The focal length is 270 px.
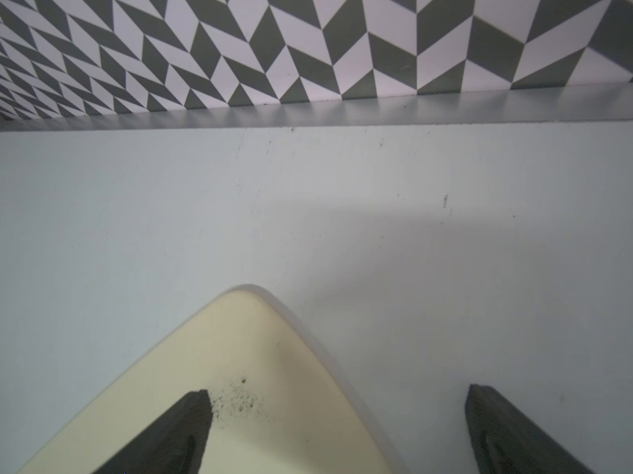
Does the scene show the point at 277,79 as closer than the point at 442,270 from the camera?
No

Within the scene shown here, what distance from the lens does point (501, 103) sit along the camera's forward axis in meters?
0.155

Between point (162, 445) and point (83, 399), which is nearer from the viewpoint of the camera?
point (162, 445)

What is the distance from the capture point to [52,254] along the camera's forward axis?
209mm

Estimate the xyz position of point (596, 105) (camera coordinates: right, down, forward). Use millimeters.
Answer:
(137, -61, 140)

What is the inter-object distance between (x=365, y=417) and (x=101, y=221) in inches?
9.18

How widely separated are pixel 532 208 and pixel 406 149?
0.067 metres

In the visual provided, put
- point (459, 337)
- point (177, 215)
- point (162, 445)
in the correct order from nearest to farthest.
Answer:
1. point (162, 445)
2. point (459, 337)
3. point (177, 215)

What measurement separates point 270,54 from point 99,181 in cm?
18.6

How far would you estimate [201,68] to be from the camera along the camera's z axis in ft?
0.667

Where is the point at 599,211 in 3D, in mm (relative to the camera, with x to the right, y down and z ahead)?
(118, -10, 118)

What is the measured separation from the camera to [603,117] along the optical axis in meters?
0.137

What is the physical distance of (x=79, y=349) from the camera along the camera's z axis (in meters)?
0.167

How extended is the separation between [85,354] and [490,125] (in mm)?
278

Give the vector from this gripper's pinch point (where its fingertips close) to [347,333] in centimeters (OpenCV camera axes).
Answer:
(1.5, -1.0, 3.1)

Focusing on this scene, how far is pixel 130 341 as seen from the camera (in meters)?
0.158

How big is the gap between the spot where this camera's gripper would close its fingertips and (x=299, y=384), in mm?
29

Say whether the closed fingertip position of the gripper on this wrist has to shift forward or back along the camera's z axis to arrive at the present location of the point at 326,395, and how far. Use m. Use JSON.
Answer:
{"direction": "forward", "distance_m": 0.022}

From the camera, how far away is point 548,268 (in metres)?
0.115

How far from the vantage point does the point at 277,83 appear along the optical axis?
7.63 inches

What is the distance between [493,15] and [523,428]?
0.162m

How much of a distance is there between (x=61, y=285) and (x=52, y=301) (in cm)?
1.2

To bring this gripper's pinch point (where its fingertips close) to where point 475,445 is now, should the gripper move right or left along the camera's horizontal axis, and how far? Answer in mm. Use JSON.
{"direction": "right", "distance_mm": 56}

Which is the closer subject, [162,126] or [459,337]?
[459,337]

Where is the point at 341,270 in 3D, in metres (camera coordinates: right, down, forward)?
(0.012, 0.016, 0.139)

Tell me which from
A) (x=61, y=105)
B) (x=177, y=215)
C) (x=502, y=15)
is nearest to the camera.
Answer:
(x=502, y=15)

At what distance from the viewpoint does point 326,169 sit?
167mm
